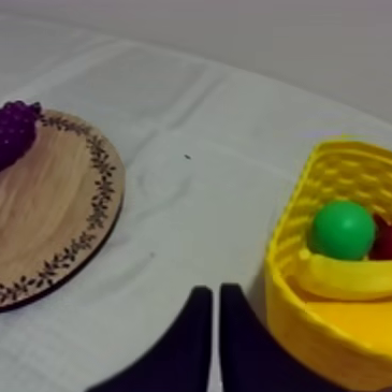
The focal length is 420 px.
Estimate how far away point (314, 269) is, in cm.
36.7
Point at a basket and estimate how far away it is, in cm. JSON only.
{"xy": [365, 151], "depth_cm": 40.5}
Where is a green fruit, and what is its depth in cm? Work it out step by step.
Pixel: (339, 230)
Endpoints: (314, 220), (374, 240)
Span in pixels = √((374 - 314)² + (240 - 220)²) = 63 px
Real span ≈ 6.4 cm
Distance from the camera = focal length × real span / span in pixels = 420 × 6.4 / 63 = 42.7 cm
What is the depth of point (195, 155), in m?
0.510
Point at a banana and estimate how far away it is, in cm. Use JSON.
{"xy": [360, 278], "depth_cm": 38.0}
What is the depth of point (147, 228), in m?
0.420
